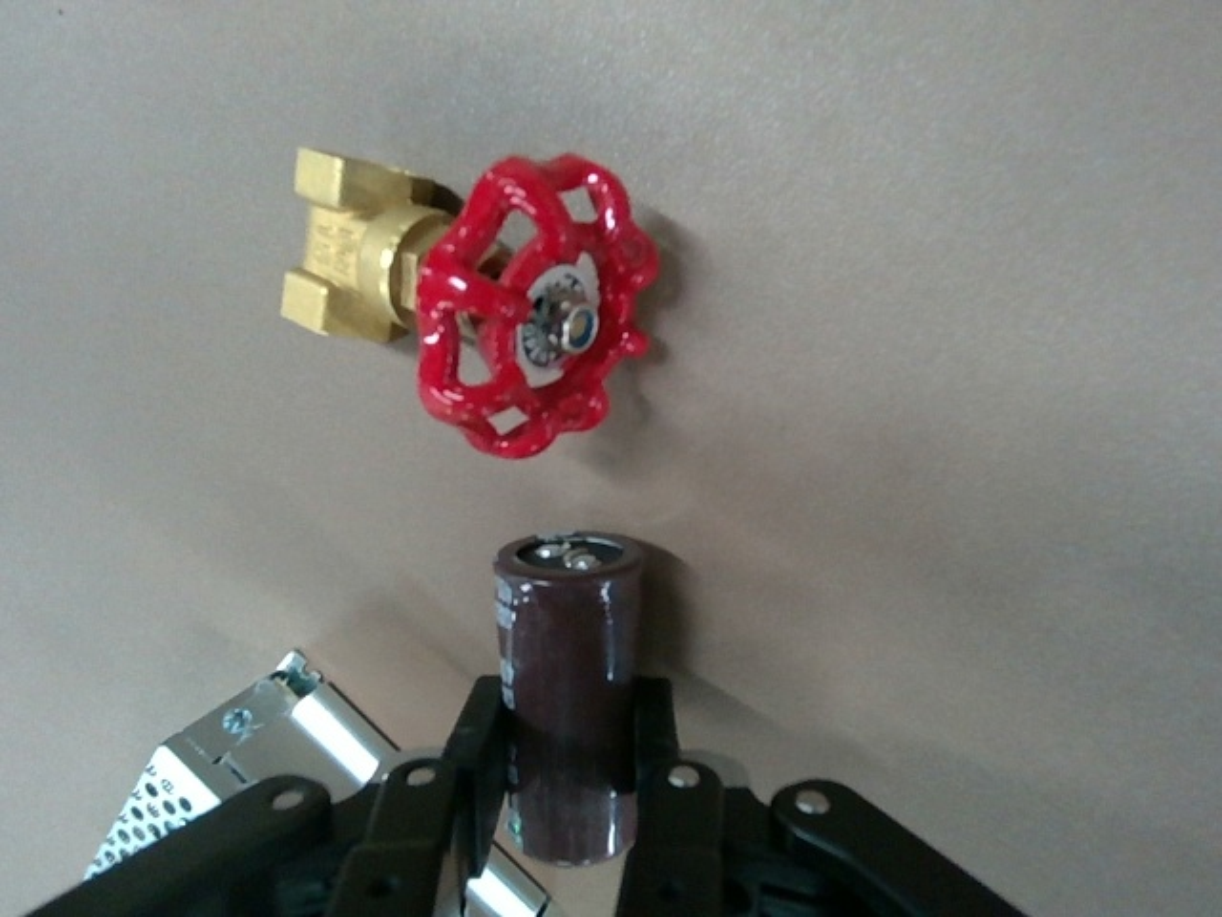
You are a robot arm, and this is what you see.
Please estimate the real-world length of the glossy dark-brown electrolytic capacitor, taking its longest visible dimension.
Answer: 66 mm
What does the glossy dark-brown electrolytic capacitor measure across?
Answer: 26 mm
